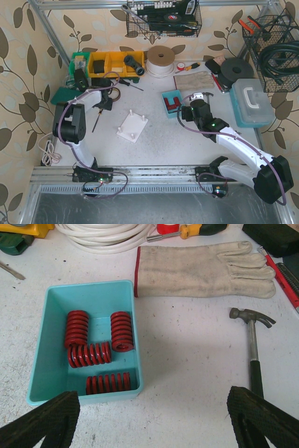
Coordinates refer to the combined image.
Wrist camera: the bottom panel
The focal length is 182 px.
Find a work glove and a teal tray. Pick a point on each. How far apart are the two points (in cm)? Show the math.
Work glove: at (205, 271), depth ~ 31.2 cm
Teal tray: at (51, 336), depth ~ 21.5 cm
Offset in the image plane ~ 24.2 cm
Depth offset = 31.2 - 21.5 = 9.7 cm
Straight-line distance = sqrt(offset in the image plane**2 + depth offset**2) = sqrt(24.2**2 + 9.7**2) = 26.1 cm
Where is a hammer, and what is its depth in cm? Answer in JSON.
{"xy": [252, 345], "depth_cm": 26.1}
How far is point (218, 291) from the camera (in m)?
0.297
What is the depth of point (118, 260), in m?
0.354
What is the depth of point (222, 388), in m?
0.241
